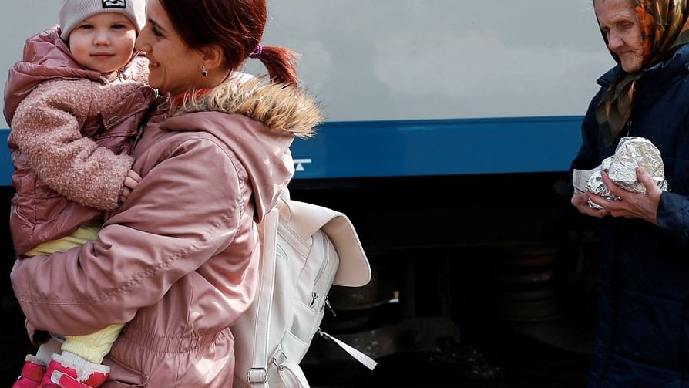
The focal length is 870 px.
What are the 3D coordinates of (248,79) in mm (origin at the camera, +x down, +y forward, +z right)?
(-219, 1673, -184)

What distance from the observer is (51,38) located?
5.67 ft

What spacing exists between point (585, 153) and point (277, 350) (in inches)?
39.3

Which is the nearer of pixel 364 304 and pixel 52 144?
pixel 52 144

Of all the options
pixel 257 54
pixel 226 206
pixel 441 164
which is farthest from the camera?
pixel 441 164

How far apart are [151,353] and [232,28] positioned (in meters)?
0.61

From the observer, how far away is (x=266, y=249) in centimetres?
180

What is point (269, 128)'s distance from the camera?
1.60 metres

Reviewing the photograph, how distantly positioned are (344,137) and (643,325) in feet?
4.31

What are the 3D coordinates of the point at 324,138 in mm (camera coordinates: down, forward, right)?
(-193, 3022, -68)

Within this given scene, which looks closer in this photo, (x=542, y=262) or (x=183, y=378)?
(x=183, y=378)

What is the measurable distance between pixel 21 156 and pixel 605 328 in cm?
141

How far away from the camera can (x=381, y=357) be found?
3876 millimetres

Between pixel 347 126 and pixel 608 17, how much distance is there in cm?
118

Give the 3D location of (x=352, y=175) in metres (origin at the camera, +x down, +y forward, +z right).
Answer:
(-0.06, 3.05, 0.03)

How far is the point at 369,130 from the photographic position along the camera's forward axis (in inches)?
119

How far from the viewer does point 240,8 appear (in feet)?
5.20

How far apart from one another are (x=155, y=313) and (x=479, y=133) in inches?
70.0

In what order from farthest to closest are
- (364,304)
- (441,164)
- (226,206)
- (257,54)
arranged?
(364,304)
(441,164)
(257,54)
(226,206)

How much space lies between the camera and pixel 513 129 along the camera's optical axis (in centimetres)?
311

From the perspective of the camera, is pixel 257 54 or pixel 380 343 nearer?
pixel 257 54

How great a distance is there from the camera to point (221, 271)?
161 cm

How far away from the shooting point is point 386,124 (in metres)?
3.03
